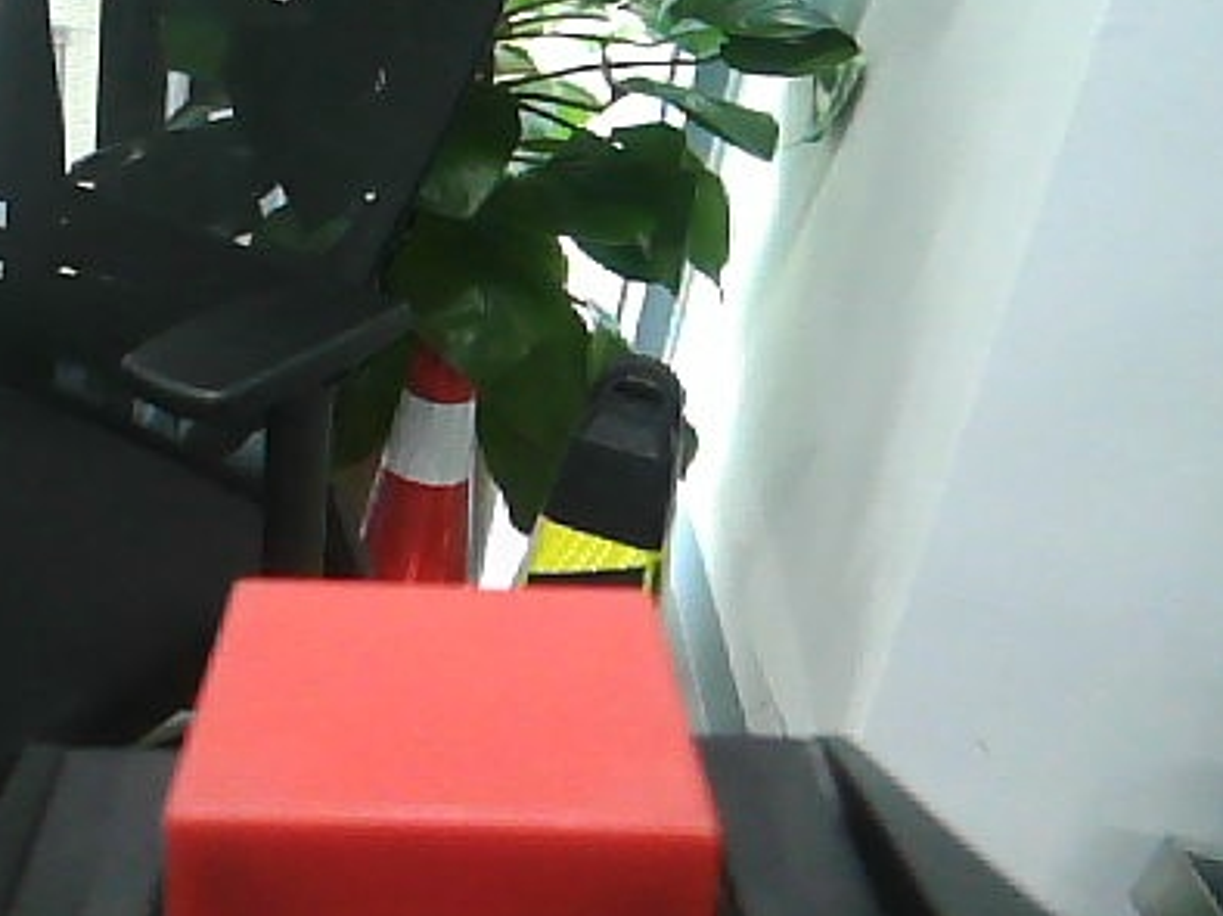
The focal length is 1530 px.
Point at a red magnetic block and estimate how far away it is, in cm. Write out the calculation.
Pixel: (442, 852)
Endpoints: (166, 902), (712, 902)
Apparent span = 712 − 166 = 546 px
True span ≈ 2.9 cm
Depth = focal length × true span / apparent span = 1530 × 2.9 / 546 = 8.1 cm
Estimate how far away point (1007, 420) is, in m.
1.177
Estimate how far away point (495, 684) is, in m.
0.090
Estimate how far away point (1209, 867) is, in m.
1.149
